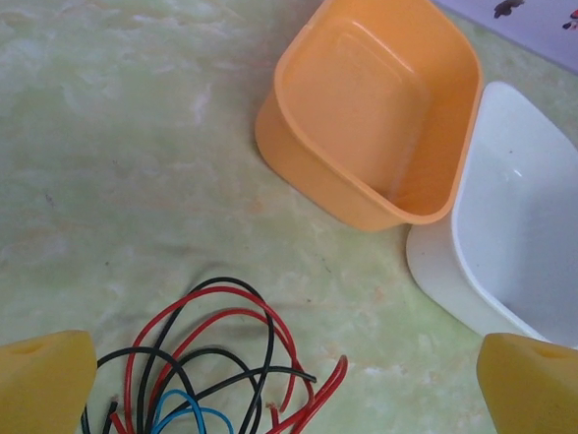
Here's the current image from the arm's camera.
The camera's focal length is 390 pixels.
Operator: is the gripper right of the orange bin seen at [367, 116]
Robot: No
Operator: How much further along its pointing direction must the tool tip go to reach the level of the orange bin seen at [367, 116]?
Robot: Roughly 29.8 centimeters
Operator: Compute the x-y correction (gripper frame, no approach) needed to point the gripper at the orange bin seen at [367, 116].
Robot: Right by 7.5 centimeters, then down by 3.2 centimeters
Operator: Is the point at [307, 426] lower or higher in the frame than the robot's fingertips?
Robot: Lower
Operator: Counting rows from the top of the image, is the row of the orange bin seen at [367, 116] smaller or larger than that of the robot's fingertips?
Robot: Smaller
